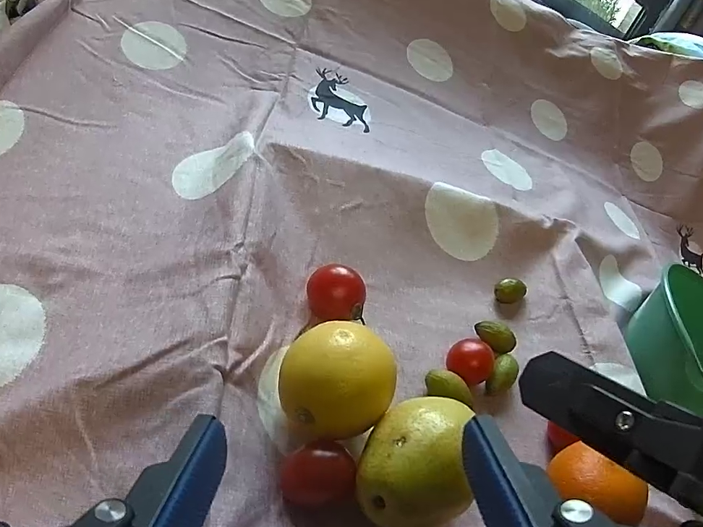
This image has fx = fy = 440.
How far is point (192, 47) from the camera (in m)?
0.362
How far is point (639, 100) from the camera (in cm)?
57.5
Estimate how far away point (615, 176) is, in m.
0.570
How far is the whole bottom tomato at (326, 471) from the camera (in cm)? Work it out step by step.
Real size ≈ 3.2 cm
Endpoints: (279, 483), (356, 464)
Size in pixels = sqrt((356 - 279)^2 + (483 - 464)^2) = 79 px
Depth = focal length * real size / size in pixels = 440 * 3.2 / 79 = 17.8 cm
